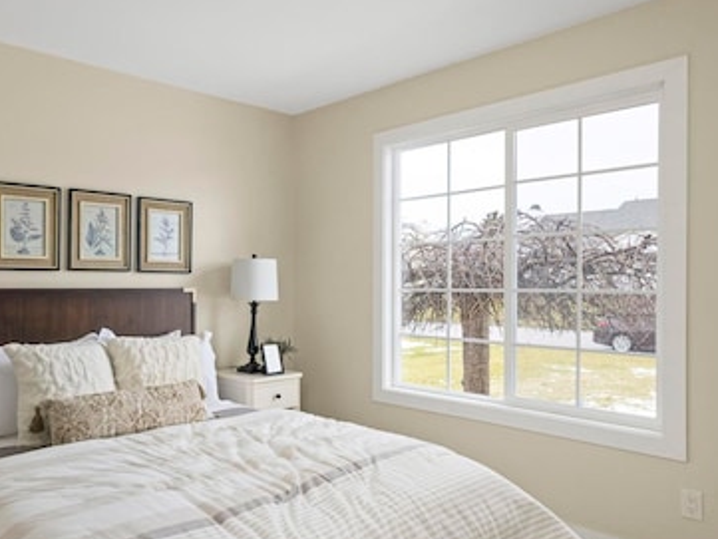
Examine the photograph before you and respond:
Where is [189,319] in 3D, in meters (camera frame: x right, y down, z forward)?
(-1.06, 0.31, 3.74)

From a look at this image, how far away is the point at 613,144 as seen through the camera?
10.4 ft

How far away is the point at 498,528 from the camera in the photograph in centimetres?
205

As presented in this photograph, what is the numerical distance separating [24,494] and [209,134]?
278cm

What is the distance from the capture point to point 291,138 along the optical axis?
456 centimetres

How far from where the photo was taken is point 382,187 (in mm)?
4002

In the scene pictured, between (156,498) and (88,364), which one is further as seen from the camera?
(88,364)

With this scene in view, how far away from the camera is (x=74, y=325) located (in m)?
3.15

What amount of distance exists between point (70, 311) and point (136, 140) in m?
1.12

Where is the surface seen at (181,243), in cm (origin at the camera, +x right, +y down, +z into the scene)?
(-113, -17, 380)

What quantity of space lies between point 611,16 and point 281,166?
2234 mm

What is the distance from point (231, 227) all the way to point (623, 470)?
2.64 metres

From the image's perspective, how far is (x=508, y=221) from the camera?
3519mm

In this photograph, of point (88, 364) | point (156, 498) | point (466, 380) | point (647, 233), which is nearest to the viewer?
point (156, 498)

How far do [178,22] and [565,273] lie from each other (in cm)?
228

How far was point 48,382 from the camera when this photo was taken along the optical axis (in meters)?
2.42

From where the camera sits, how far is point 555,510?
3.22 metres

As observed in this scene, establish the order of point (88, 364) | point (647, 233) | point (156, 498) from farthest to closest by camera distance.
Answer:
point (647, 233) → point (88, 364) → point (156, 498)

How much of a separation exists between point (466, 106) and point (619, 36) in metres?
0.81

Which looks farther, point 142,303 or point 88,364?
point 142,303

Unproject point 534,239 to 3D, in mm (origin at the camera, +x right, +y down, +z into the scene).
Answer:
(900, -153, 3438)

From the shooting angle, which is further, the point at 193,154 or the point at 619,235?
the point at 193,154

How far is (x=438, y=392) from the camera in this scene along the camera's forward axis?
3.79 meters
